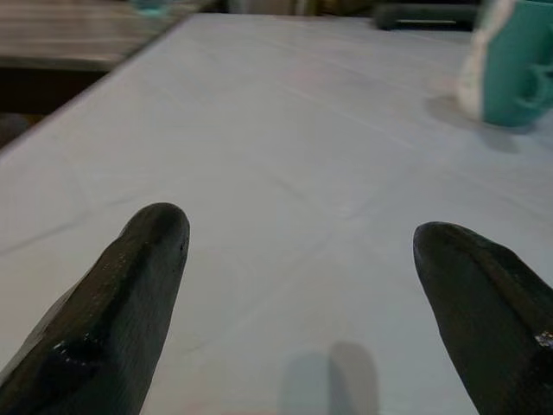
Prompt: Relative to the camera, is point (305, 162) nearer than point (85, 105)? True or false?
Response: True.

Prompt: Let me know the depth of point (535, 300). Use a full sentence.
Response: From the lens, point (535, 300) is about 6.2 centimeters away.

Prompt: Give me the range from the camera to point (135, 164). Use a full sentence.
Response: Point (135, 164) is at a depth of 23.9 centimeters.

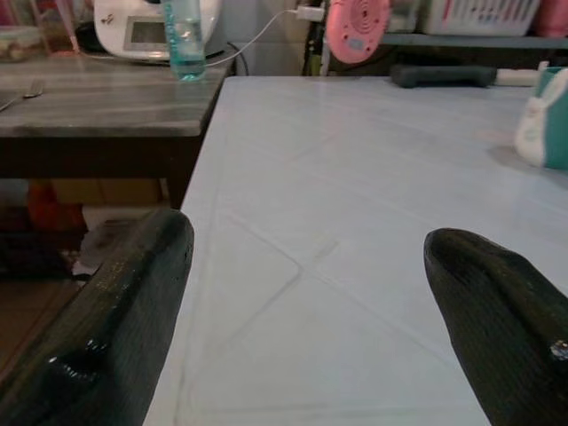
Prompt: Relative to the camera, is point (427, 217) nearer than point (203, 167)? True or false?
Response: True.

Prompt: Let me know the depth of point (135, 19). Use a full sentence.
Response: From the lens, point (135, 19) is about 76.9 centimeters away.

Prompt: Give me the range from the camera to point (73, 307). Use a full sentence.
Response: Point (73, 307) is at a depth of 6.1 centimeters.

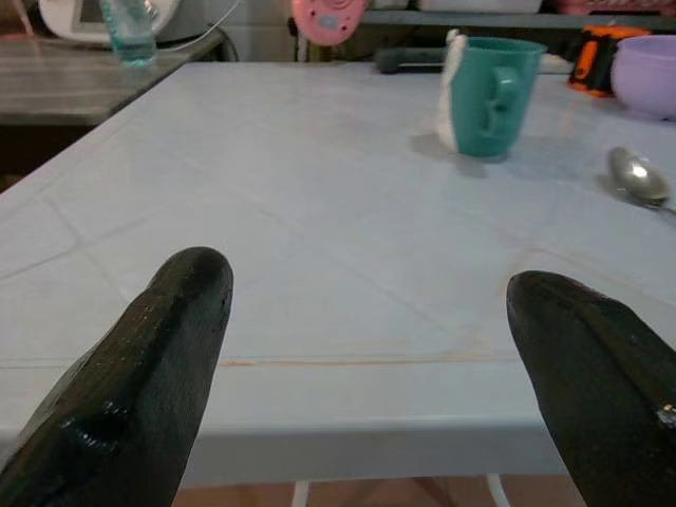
Prompt: Relative to the camera, is point (290, 168) nearer than point (97, 236)? True or false?
Response: False.

Prompt: Let me know the depth of point (388, 440). Use a full sentence.
Response: From the lens, point (388, 440) is about 15.9 centimeters away.

Prompt: Give me the range from the camera to point (60, 109). Use a full sentence.
Response: Point (60, 109) is at a depth of 49.0 centimeters.

